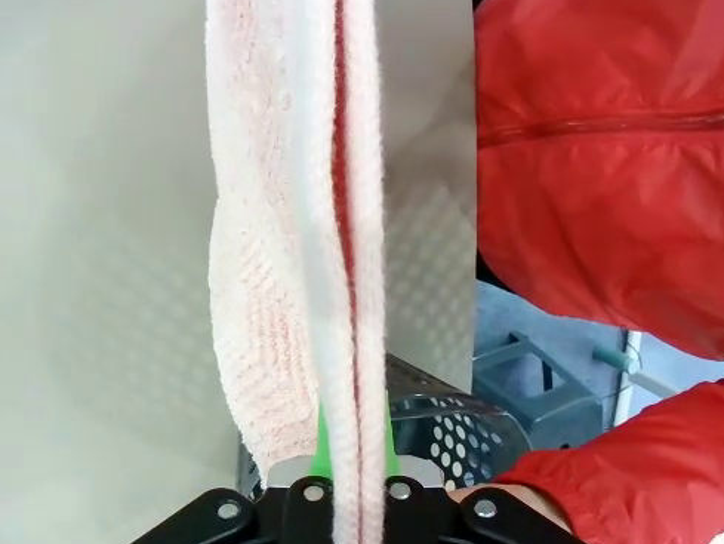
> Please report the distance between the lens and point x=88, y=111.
0.42 m.
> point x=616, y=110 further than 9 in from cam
Yes.
